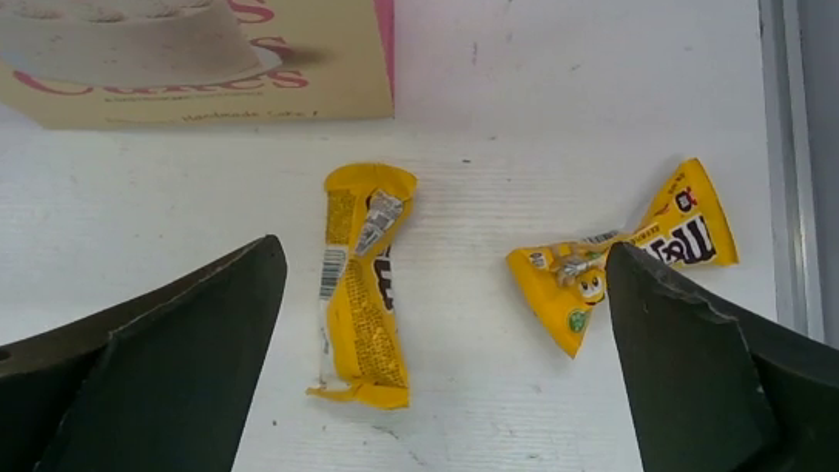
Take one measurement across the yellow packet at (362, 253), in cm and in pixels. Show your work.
Actual span ≈ 12.8 cm
Edge pixels: (357, 401), (366, 163)
Apparent span = √((366 - 357)² + (401 - 163)²) = 238 px
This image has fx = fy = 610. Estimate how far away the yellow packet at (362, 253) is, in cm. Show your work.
Depth = focal length × actual span / apparent span = 610 × 12.8 / 238 = 32.8 cm
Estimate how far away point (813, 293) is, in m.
0.377
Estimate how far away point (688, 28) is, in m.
0.391
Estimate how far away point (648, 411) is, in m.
0.117
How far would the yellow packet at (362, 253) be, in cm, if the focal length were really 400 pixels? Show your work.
Depth = focal length × actual span / apparent span = 400 × 12.8 / 238 = 21.5 cm
